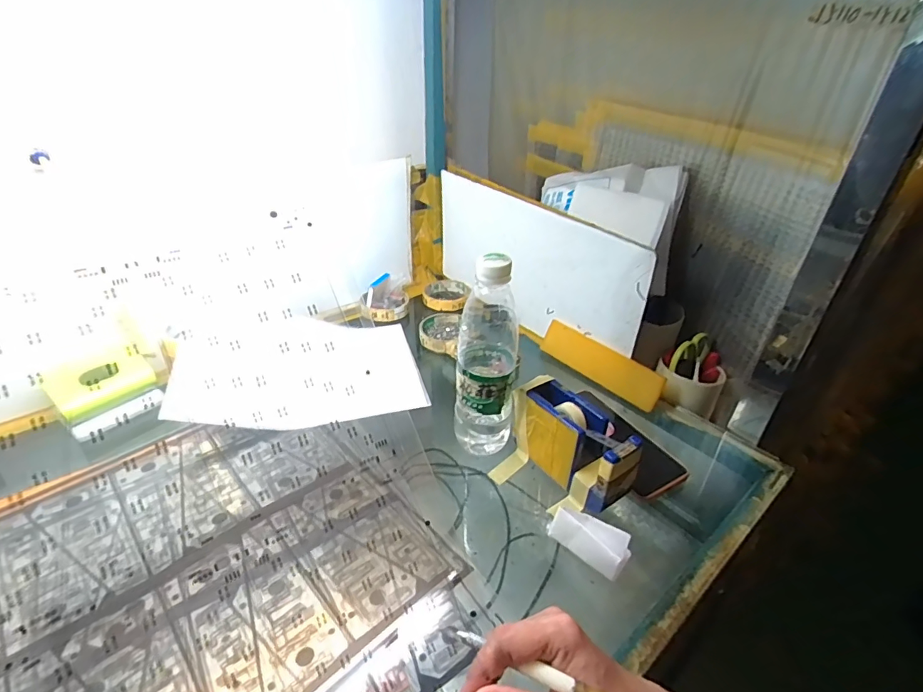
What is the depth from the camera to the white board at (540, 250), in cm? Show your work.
Edge pixels: (441, 219), (646, 306)
Real size parallel to the image plane ≈ 33.3 cm
Apparent size = √((646 - 441)² + (306 - 219)²) = 223 px
Focal length ≈ 470 px
Depth = focal length × real size / apparent size = 470 × 33.3 / 223 = 70.2 cm
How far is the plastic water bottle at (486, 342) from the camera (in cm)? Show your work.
Edge pixels: (496, 253), (479, 456)
Real size parallel to the image plane ≈ 21.0 cm
Apparent size = √((496 - 479)² + (456 - 253)²) = 204 px
Depth = focal length × real size / apparent size = 470 × 21.0 / 204 = 48.4 cm
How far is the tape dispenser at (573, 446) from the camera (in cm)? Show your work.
Edge pixels: (520, 390), (632, 487)
Real size parallel to the image plane ≈ 15.2 cm
Apparent size = √((632 - 520)² + (487 - 390)²) = 148 px
Depth = focal length × real size / apparent size = 470 × 15.2 / 148 = 48.3 cm
